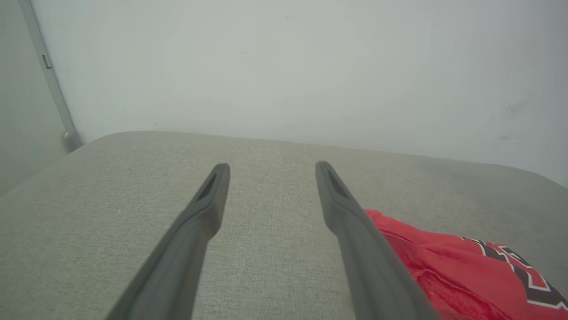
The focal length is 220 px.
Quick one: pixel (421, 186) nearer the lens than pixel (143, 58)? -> Yes.
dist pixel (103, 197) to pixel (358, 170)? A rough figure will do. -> 40 centimeters.
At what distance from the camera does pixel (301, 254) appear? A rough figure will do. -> 24 centimeters.
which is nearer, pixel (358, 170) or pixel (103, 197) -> Pixel (103, 197).
